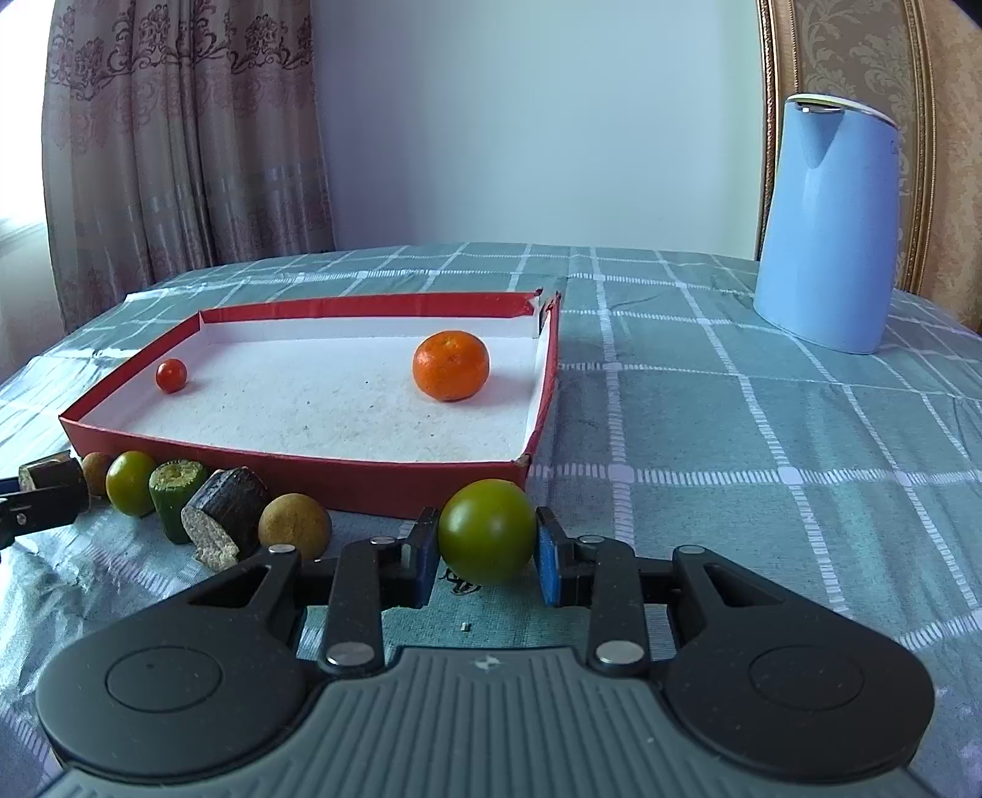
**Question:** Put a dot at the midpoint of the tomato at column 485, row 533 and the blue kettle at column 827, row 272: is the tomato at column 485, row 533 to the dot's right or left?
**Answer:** left

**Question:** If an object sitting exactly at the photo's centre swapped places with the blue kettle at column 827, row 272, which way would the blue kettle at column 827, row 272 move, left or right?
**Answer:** left

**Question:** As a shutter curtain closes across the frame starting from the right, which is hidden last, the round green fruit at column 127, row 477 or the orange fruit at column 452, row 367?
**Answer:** the round green fruit

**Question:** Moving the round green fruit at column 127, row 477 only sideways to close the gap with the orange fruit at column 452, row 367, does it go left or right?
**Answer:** right

